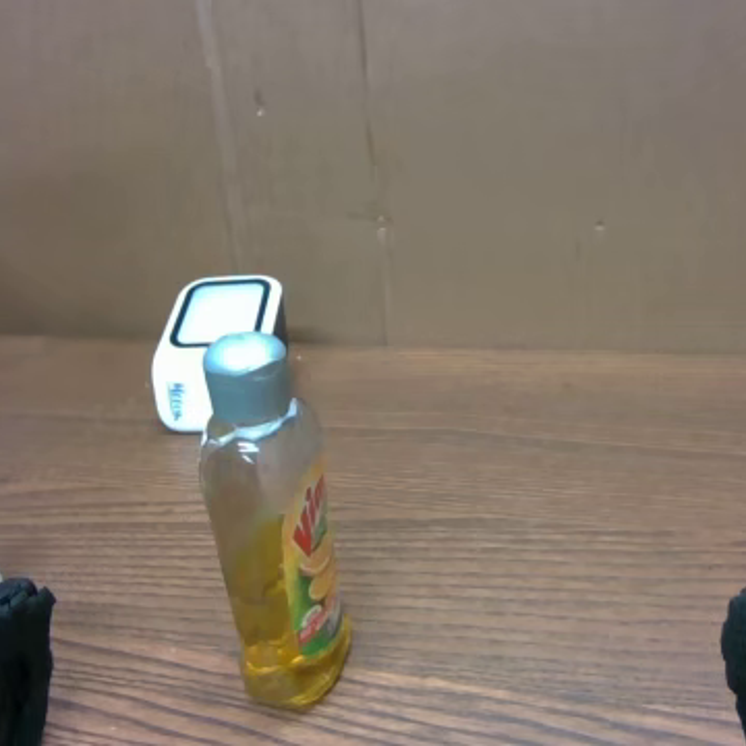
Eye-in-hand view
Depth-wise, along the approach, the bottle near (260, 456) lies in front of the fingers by 0.141 meters.
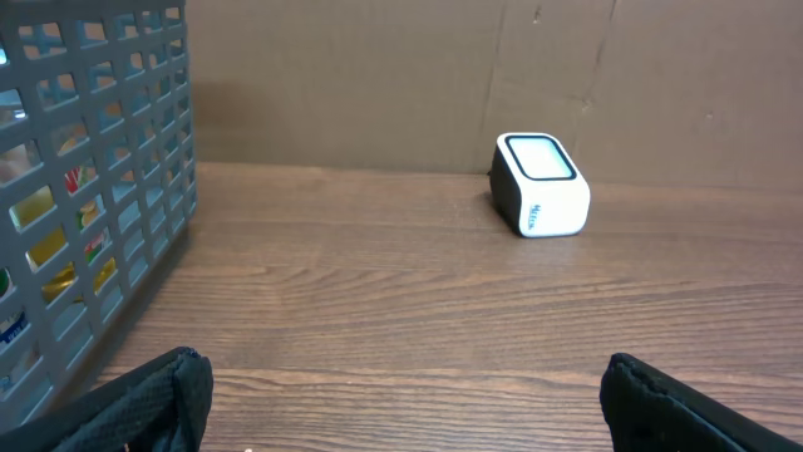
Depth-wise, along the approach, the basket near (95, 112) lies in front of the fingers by 0.154 meters.
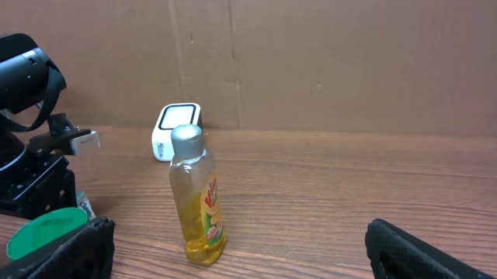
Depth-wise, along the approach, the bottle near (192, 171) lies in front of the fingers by 0.140 meters.
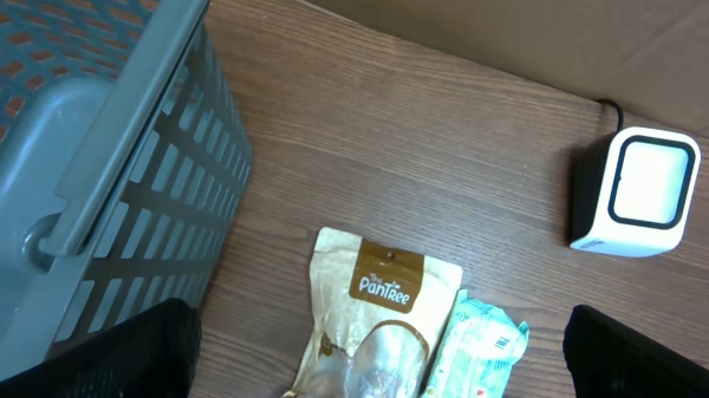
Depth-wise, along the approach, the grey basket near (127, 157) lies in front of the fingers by 0.070 meters.
